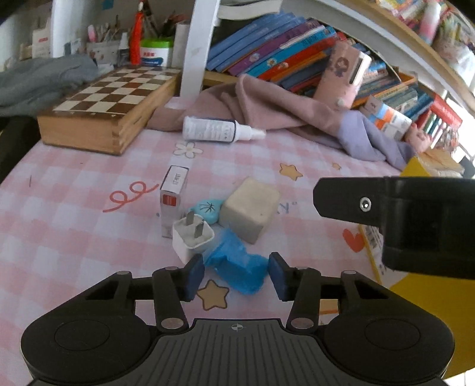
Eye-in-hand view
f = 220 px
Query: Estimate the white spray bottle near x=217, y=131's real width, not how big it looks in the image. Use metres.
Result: Maybe 0.03 metres.
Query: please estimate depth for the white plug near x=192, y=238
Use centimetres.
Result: Around 16 centimetres.
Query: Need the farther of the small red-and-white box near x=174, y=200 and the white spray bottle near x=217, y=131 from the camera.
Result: It would be the white spray bottle.
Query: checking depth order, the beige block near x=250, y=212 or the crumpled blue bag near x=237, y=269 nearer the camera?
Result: It's the crumpled blue bag.
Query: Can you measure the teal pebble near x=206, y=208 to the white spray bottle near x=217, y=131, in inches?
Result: The distance is about 5 inches.
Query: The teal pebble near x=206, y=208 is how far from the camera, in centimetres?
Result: Somewhere near 21 centimetres.
